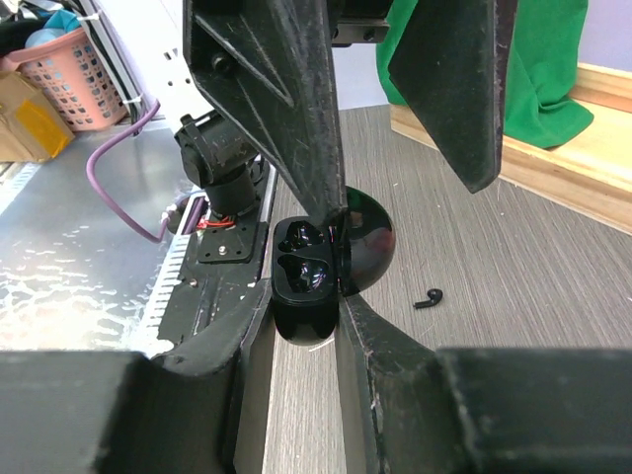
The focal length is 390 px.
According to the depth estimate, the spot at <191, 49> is 13 cm from the camera.
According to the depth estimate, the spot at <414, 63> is 16 cm from the camera.
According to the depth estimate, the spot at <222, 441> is 7 cm from the camera.
